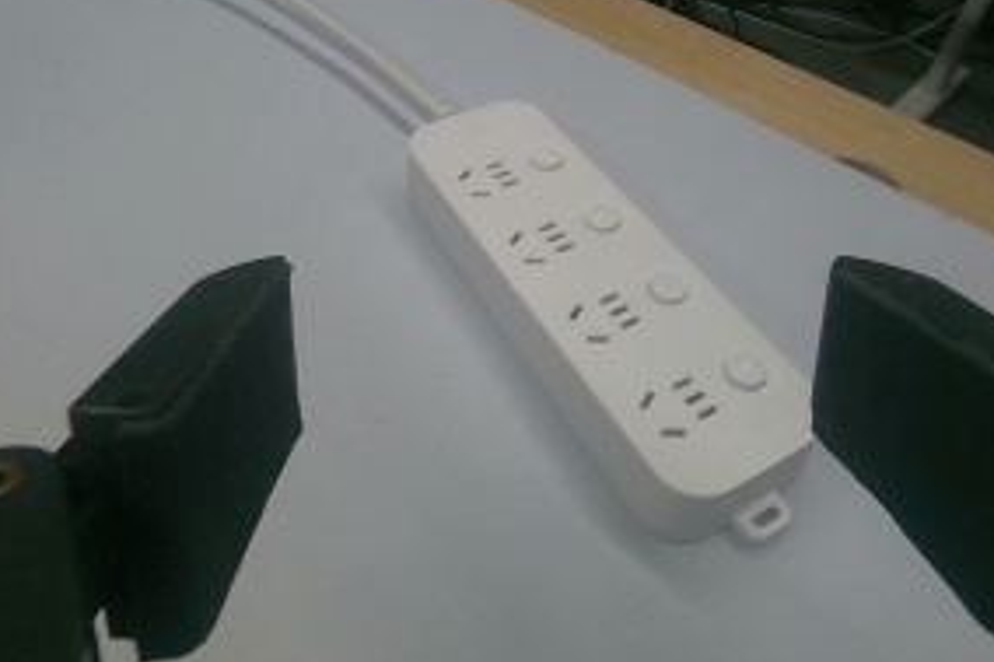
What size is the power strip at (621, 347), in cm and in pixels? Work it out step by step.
True size ≈ 20.3 cm
Endpoints: (414, 139), (790, 516)
Size in pixels = √((790 − 414)² + (516 − 139)²) = 532 px
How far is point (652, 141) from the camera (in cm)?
38.7
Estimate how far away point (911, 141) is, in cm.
42.7
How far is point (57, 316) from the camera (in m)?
0.30
